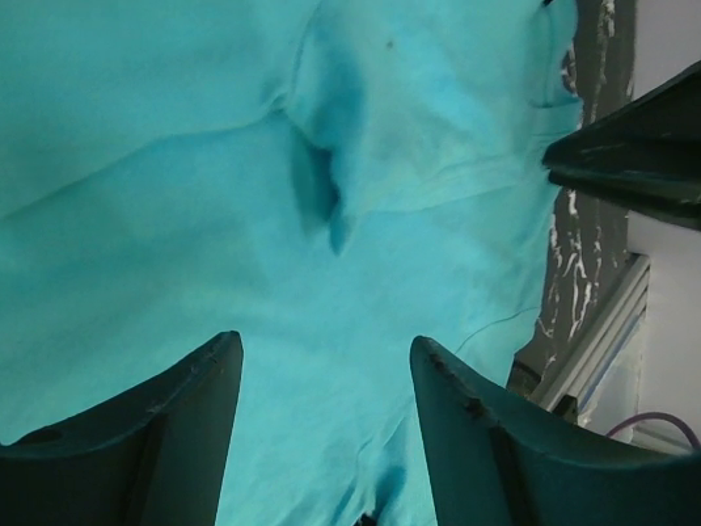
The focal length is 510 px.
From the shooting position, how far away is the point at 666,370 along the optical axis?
25.71 inches

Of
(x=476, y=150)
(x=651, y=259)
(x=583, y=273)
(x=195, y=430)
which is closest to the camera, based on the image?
(x=195, y=430)

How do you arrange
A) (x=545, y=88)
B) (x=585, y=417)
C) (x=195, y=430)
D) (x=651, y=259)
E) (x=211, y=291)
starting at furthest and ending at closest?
(x=651, y=259)
(x=585, y=417)
(x=545, y=88)
(x=211, y=291)
(x=195, y=430)

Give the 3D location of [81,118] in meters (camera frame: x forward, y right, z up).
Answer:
(0.136, -0.072, 0.039)

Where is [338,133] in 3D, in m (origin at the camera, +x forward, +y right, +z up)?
(0.188, -0.004, 0.047)

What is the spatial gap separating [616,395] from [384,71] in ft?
1.782

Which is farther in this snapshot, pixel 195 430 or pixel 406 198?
pixel 406 198

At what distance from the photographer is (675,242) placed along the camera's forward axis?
0.560 metres

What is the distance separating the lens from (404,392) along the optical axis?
0.269 meters

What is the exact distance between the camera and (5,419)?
0.133 metres

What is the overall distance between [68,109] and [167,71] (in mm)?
31

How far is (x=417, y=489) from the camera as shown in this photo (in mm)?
291

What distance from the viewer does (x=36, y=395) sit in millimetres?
138

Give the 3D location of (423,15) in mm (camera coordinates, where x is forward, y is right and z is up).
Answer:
(227, 32, 108)

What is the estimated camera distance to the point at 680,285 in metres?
0.582

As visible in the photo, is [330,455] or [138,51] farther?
[330,455]

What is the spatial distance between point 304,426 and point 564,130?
0.250 meters

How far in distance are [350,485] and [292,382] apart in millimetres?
81

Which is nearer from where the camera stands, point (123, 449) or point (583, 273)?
point (123, 449)

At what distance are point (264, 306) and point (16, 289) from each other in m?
0.083

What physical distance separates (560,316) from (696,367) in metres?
0.332

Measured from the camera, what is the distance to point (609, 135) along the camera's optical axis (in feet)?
0.868

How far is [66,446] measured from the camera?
0.221ft
